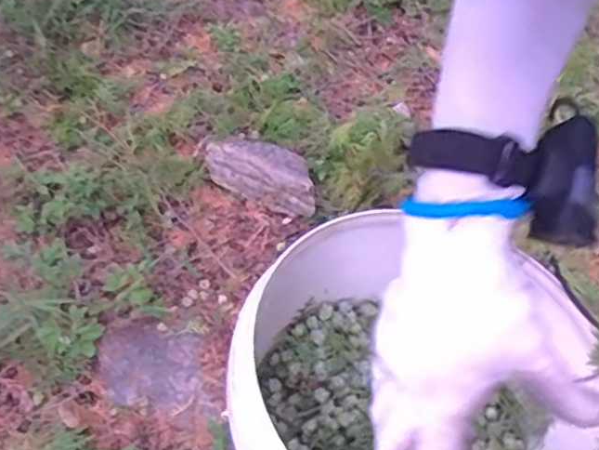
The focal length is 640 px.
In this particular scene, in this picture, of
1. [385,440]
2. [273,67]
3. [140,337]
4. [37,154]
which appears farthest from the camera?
[273,67]

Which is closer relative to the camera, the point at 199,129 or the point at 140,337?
the point at 140,337

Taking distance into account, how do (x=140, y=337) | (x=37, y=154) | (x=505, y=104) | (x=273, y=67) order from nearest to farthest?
(x=505, y=104)
(x=140, y=337)
(x=37, y=154)
(x=273, y=67)

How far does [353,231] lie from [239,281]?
1.268ft

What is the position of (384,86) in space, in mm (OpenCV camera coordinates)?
(175, -282, 1306)

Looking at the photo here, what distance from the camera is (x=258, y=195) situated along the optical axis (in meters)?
1.01

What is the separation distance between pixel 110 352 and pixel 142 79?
55.8 cm

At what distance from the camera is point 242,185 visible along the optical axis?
1.02 metres

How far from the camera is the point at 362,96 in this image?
4.163 feet

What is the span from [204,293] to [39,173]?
12.30 inches

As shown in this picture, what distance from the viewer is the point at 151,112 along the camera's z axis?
1.11 meters

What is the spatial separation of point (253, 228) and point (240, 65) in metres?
0.37

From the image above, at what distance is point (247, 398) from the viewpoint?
0.47m

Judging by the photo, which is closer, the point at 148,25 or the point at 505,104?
the point at 505,104

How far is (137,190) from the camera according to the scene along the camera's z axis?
96.9cm

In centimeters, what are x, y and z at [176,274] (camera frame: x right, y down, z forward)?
(-17.4, 7.0, 92.3)

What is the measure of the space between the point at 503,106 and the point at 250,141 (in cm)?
78.5

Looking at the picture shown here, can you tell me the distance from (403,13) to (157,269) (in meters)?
0.90

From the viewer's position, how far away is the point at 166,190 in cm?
99.5

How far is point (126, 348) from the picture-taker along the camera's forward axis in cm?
84.2

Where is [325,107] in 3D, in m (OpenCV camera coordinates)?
(0.049, -0.223, 1.216)

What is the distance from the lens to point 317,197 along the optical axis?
1.04 meters
